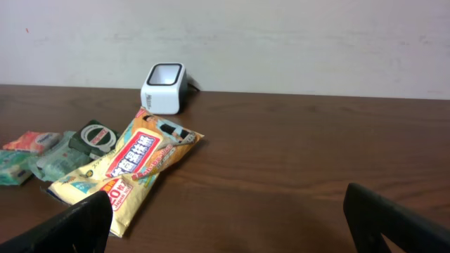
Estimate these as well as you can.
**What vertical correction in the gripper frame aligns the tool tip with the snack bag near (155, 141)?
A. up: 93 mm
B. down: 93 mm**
B

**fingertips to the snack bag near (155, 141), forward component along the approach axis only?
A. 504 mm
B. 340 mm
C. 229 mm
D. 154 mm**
C

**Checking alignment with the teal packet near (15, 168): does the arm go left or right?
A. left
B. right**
A

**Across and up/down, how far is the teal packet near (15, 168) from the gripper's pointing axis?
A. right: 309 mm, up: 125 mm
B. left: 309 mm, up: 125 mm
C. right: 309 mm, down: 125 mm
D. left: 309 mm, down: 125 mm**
D

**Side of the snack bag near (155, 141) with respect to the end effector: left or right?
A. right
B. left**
B

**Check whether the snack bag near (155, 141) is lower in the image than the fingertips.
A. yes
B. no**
B

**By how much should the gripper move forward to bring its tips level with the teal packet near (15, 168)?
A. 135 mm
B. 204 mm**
B

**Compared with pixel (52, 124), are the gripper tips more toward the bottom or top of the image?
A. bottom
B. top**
A

